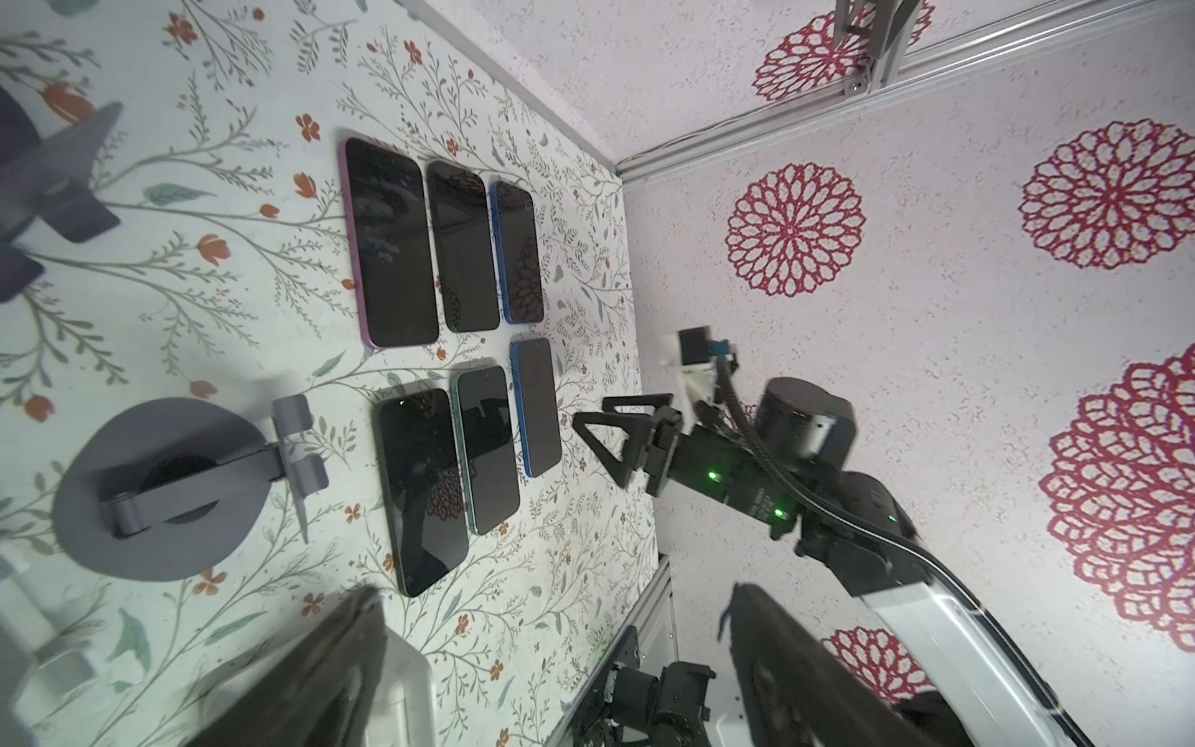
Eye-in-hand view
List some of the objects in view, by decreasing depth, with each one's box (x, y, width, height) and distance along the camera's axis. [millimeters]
1. black smartphone: [511, 338, 51, 139]; 489 mm
2. black smartphone: [490, 182, 54, 142]; 474 mm
3. black smartphone: [452, 366, 68, 169]; 412 mm
4. black smartphone: [428, 162, 72, 170]; 400 mm
5. black smartphone: [375, 390, 93, 207]; 338 mm
6. black smartphone: [342, 138, 97, 210]; 327 mm
7. gray phone stand: [52, 395, 277, 186]; 198 mm

